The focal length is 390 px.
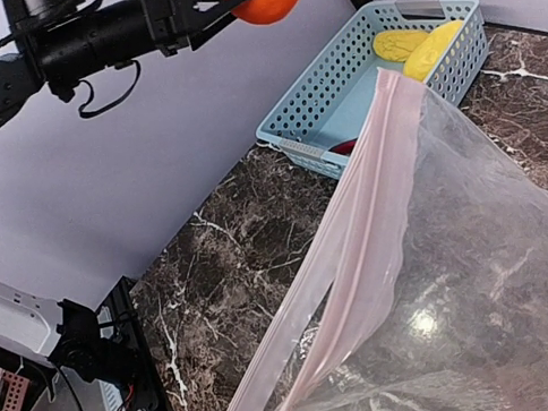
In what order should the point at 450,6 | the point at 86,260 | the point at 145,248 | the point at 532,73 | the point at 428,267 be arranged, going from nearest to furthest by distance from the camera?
the point at 428,267 < the point at 532,73 < the point at 450,6 < the point at 86,260 < the point at 145,248

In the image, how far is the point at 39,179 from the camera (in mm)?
555

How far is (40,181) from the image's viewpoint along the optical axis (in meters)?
0.558

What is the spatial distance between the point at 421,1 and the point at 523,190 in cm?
30.6

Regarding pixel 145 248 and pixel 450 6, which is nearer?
pixel 450 6

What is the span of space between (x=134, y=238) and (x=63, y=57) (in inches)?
17.23

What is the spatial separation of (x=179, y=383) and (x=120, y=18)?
1.400 feet

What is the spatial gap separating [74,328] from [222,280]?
0.696 feet

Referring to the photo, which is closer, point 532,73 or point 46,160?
point 532,73

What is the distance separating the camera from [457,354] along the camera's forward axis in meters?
0.287

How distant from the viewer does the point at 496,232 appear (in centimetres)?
32.3

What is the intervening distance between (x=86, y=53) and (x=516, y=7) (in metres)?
0.558

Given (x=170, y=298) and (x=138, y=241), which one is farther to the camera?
(x=138, y=241)

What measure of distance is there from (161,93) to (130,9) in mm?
327

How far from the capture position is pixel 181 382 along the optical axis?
0.457 meters

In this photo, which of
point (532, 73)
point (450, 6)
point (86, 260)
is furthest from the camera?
point (86, 260)

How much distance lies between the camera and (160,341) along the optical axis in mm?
527

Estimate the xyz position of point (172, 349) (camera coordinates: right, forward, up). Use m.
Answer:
(-0.142, 0.502, -0.199)

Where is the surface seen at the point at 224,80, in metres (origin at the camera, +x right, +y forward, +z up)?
(-0.086, 0.652, 0.218)

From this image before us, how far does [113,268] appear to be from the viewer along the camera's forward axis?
26.68 inches

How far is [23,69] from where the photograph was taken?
10.61 inches

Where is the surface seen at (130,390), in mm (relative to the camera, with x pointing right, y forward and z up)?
(-209, 490, -264)

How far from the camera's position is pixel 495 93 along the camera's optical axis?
412mm
